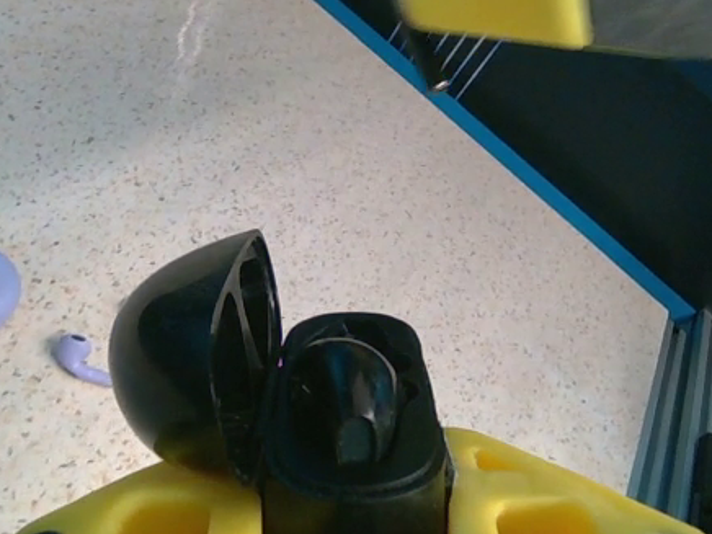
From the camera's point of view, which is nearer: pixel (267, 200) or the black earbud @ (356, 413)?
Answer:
black earbud @ (356, 413)
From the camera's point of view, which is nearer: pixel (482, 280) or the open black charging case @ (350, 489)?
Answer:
open black charging case @ (350, 489)
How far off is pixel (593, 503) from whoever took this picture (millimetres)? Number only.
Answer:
69
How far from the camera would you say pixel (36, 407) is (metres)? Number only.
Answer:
0.285
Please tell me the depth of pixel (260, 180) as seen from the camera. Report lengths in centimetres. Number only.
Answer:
46.4
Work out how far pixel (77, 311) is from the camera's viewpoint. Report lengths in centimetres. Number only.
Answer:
32.5
